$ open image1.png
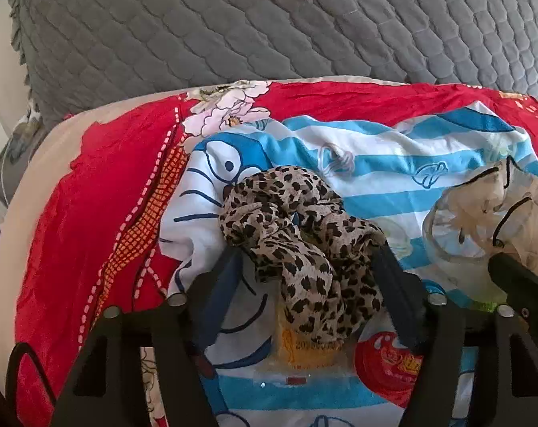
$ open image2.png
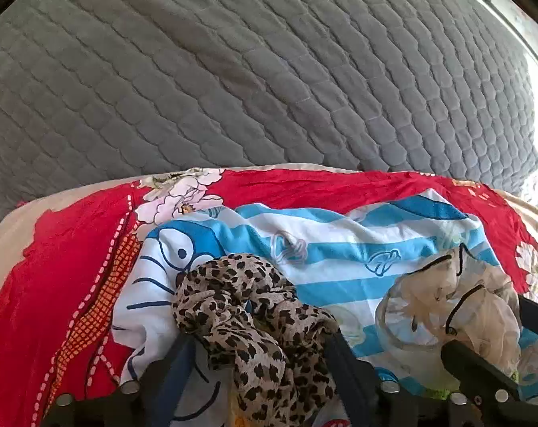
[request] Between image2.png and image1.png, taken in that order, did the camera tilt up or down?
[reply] down
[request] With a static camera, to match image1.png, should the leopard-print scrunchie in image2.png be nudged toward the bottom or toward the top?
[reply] toward the top
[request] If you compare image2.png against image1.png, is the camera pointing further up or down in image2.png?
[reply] up
